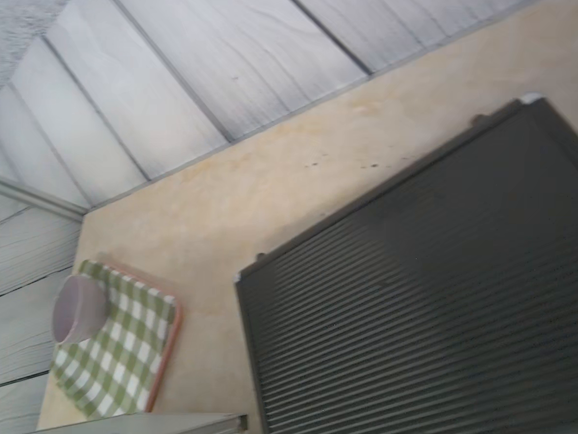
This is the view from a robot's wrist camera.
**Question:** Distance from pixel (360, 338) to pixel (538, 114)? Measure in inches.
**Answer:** Roughly 7.4 inches.

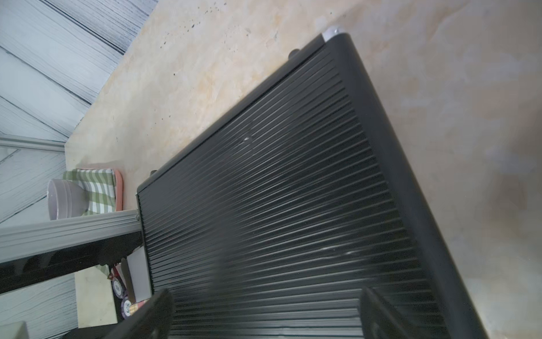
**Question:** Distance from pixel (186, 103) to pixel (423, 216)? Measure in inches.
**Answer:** Roughly 12.8 inches.

